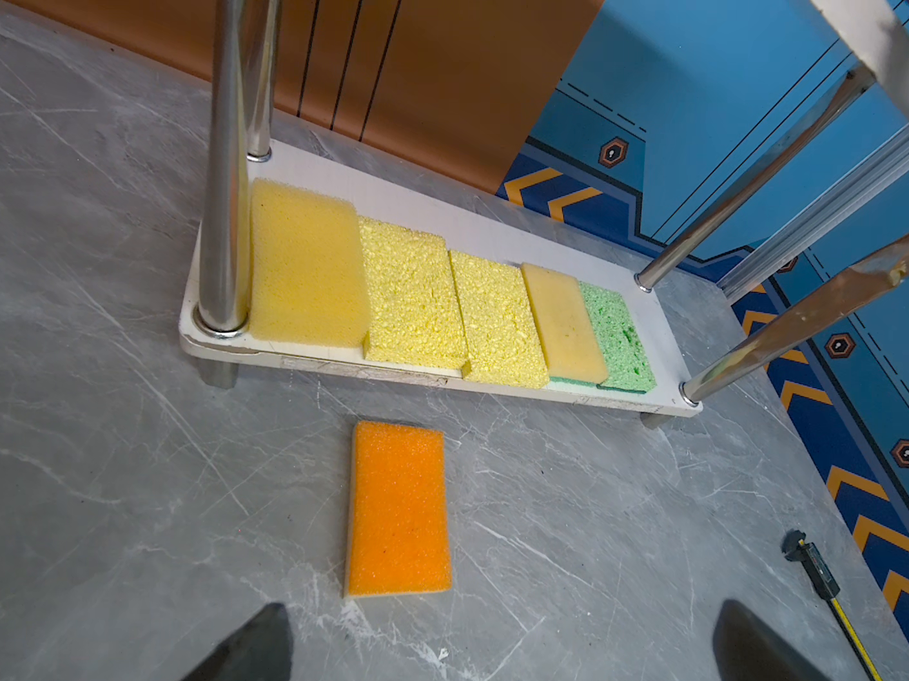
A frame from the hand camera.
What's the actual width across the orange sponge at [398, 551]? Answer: 6.8 cm
